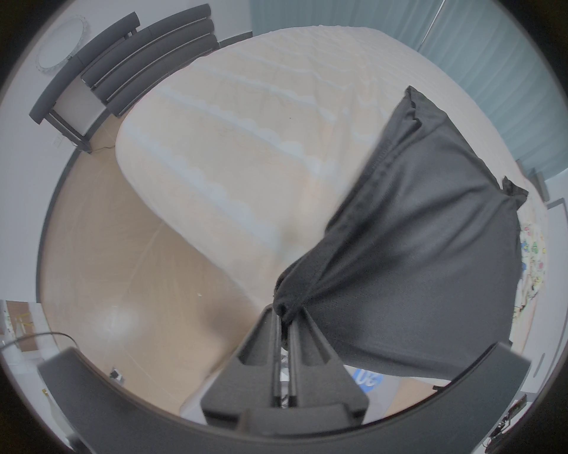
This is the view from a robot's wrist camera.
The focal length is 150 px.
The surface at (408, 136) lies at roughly thirteen centimetres from the camera.
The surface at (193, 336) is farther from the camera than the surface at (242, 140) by thirty-three centimetres.
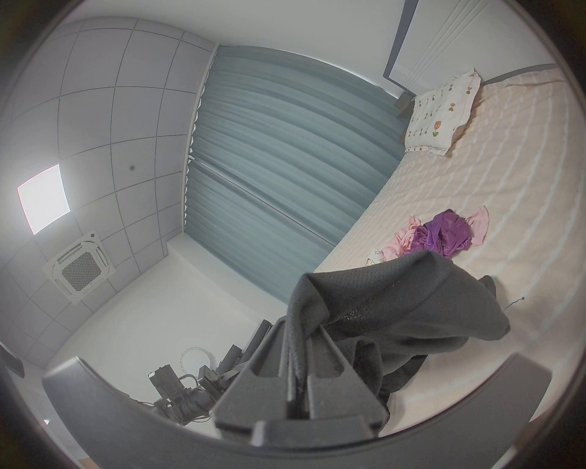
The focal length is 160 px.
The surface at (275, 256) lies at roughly two hundred thirty-seven centimetres from the camera.
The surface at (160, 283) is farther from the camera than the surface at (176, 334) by forty-three centimetres.
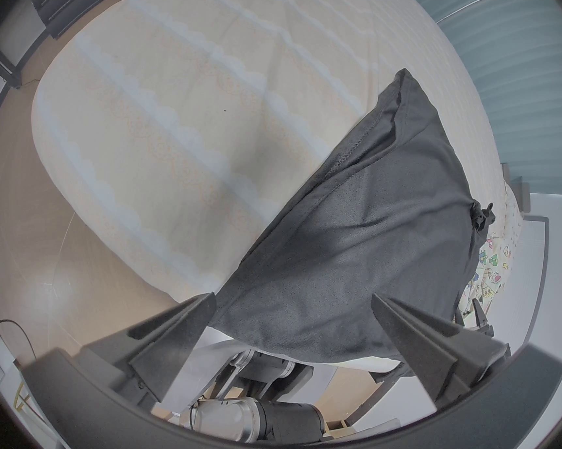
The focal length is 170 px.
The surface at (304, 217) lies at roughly fourteen centimetres from the camera.
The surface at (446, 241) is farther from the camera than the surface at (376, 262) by six centimetres.
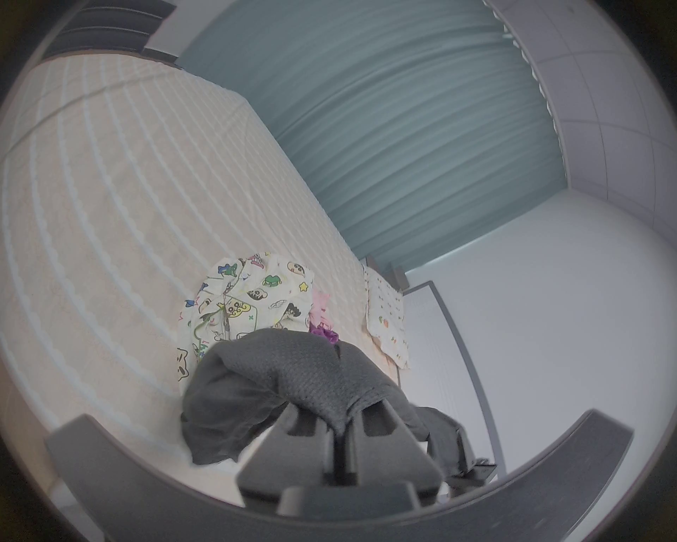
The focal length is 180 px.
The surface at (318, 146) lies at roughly one hundred thirty centimetres from the camera.
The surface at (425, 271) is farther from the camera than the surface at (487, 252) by thirty-four centimetres.
